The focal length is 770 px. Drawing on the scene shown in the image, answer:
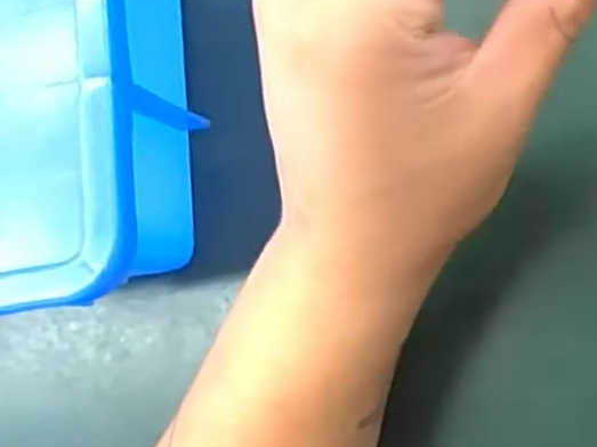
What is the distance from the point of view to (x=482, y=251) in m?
0.317

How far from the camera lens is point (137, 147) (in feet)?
0.888

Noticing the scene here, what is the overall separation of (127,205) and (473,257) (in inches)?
5.49

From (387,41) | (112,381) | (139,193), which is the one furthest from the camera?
(112,381)

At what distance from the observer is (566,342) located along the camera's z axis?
307 millimetres

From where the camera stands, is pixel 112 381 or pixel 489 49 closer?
pixel 489 49

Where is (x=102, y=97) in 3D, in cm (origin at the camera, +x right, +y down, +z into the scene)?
(-6.0, -4.1, 26.2)

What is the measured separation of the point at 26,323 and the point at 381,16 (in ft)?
0.864

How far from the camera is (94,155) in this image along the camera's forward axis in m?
0.260

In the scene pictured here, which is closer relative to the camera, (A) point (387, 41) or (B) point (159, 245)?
(A) point (387, 41)

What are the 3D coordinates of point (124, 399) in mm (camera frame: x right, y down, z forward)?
(-71, 76, 358)

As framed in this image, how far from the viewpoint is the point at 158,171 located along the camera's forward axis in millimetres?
289

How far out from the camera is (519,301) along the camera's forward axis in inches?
12.33

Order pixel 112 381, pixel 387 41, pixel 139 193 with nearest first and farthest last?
pixel 387 41, pixel 139 193, pixel 112 381

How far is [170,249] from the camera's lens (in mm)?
299

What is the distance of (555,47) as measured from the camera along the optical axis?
18.7 cm

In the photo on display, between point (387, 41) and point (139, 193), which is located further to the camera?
point (139, 193)

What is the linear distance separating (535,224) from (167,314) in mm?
166

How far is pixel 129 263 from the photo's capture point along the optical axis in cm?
26.2

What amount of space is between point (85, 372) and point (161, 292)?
0.047m

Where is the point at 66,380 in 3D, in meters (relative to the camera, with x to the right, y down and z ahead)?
(-0.098, 0.069, 0.370)

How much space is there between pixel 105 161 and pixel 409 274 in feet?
0.342

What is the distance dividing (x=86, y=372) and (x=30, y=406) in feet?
0.132
